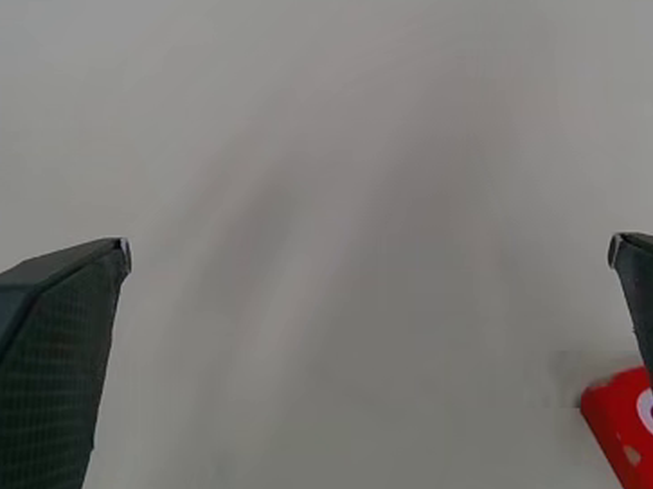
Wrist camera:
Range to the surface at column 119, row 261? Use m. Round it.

It's about 0.10 metres away.

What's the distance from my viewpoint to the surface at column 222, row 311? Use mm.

Around 184 millimetres.

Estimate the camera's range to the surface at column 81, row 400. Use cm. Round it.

9 centimetres, roughly.

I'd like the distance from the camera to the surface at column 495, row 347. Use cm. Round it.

Roughly 18 centimetres.

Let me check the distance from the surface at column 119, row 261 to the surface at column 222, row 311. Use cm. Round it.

~8 centimetres

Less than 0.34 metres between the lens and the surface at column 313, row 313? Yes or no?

Yes.

